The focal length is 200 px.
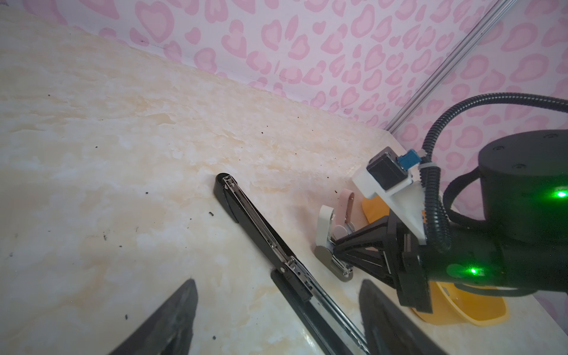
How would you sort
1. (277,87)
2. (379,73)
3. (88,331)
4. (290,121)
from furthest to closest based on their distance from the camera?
(379,73) > (277,87) > (290,121) > (88,331)

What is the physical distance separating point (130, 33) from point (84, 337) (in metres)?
0.539

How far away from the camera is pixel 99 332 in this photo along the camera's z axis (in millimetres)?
158

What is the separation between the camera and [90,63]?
0.346 metres

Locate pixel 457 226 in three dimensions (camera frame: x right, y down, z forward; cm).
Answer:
(18.0, 4.6, 19.7)

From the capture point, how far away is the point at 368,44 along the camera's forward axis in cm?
60.8

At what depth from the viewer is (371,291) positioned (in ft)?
0.270

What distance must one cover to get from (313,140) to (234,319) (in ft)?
1.333

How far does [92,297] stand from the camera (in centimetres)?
16.9

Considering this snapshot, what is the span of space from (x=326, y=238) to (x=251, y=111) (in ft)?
1.080

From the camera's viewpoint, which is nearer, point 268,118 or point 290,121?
point 268,118

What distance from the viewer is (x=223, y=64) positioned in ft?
1.768

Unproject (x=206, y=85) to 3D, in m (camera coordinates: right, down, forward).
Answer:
(-0.162, -0.198, 0.461)

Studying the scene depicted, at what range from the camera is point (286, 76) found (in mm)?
612

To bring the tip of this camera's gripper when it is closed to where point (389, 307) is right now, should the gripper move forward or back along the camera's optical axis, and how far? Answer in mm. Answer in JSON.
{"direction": "back", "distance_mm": 22}

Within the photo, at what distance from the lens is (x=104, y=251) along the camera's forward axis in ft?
0.630

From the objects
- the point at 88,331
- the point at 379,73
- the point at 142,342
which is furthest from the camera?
the point at 379,73

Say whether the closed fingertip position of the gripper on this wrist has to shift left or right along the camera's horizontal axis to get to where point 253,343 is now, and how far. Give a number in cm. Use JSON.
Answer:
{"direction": "left", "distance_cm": 2.2}

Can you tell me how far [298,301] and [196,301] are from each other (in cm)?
16.8

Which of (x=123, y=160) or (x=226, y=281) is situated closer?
(x=226, y=281)

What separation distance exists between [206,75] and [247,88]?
107 mm

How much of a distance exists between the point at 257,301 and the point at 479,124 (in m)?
0.867

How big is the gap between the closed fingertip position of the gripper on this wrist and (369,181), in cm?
15.6

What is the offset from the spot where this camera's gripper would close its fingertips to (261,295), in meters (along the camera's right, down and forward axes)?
(-0.016, 0.075, 0.133)

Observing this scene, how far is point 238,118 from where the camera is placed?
1.417ft

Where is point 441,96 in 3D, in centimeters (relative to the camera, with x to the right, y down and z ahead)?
(62.3, -28.5, 74.9)

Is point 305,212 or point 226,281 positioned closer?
point 226,281
